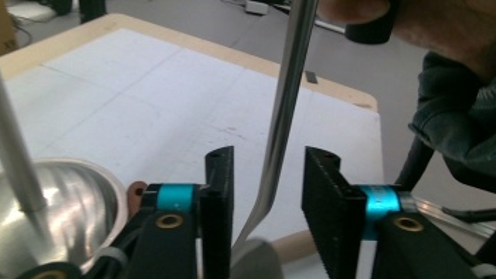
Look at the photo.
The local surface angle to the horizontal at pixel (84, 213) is 4°.
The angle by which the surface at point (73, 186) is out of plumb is 87°.
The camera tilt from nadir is 52°.
